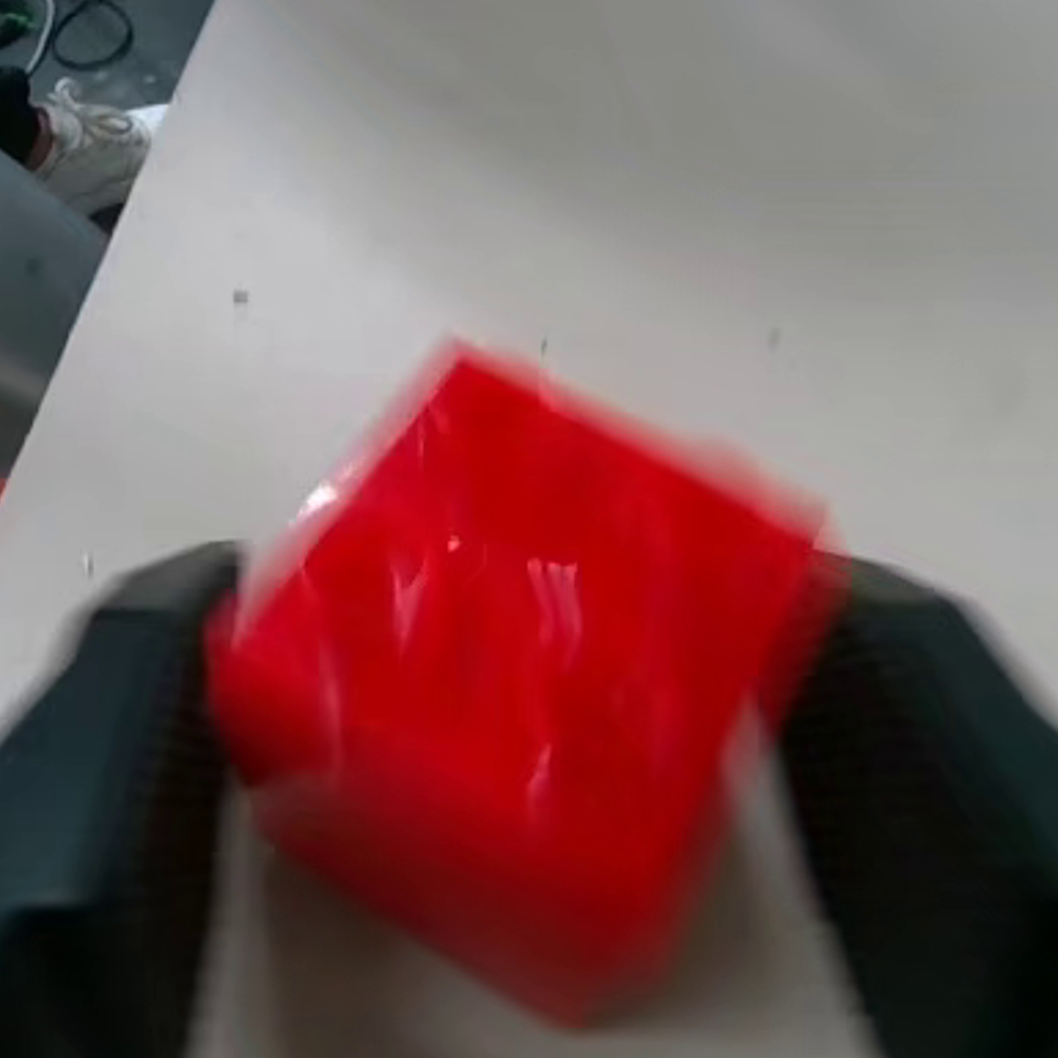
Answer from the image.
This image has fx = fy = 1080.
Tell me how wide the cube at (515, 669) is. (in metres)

0.033

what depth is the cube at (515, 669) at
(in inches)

2.9

